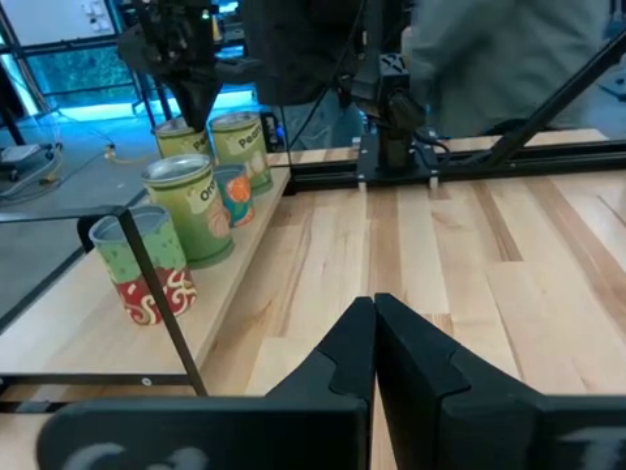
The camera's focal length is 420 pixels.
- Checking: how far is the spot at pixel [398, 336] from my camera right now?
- about 80 mm
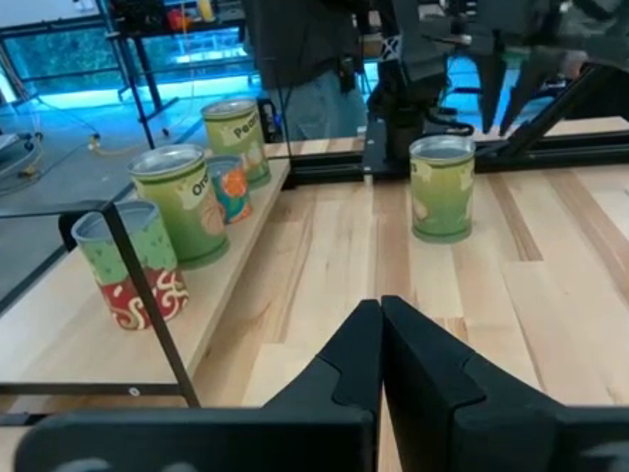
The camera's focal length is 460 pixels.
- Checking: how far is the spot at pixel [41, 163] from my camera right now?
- about 3421 mm
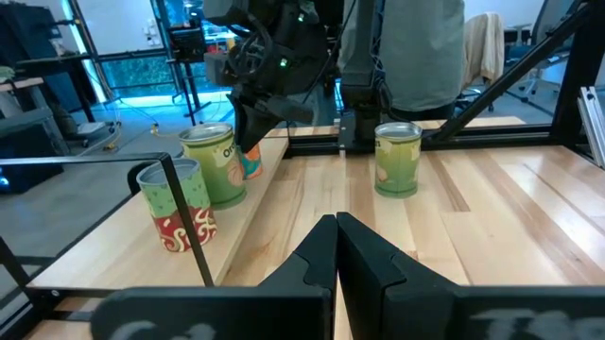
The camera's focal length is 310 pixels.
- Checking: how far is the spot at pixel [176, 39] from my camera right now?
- about 3458 mm
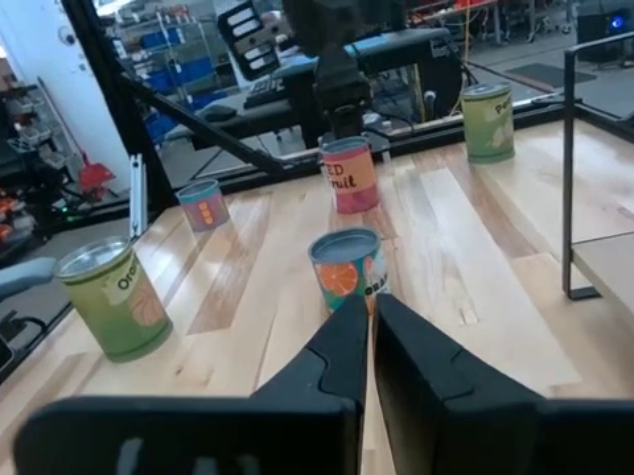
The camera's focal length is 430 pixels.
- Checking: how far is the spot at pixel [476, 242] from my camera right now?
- about 424 mm
